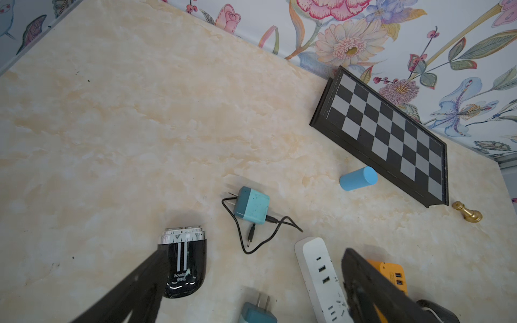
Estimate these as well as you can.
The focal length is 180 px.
Scanning the photo from the right edge inward, does the black shaver at (183, 265) show up earlier than the white power strip at (319, 268)?

No.

As the camera sees it, on which side, right or left, is the white power strip at (319, 268) free to be touched without a sideways swipe also catching the black shaver at (183, 265)?

Right.

